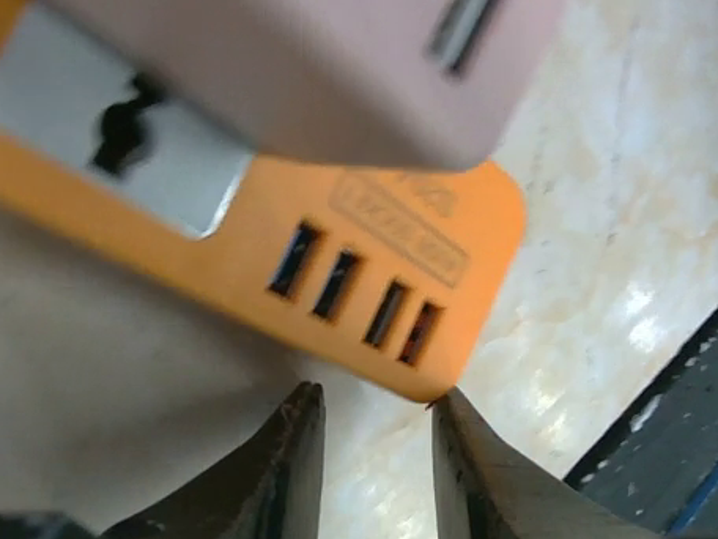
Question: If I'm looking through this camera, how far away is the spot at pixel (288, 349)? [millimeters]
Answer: Roughly 149 millimeters

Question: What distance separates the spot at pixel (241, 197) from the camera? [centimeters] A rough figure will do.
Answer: Roughly 10 centimeters

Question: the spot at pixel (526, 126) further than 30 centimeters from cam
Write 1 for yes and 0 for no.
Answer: 0

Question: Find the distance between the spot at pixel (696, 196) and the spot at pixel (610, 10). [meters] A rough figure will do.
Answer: Roughly 0.08 meters

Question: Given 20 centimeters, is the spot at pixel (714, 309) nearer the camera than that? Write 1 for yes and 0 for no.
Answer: 0

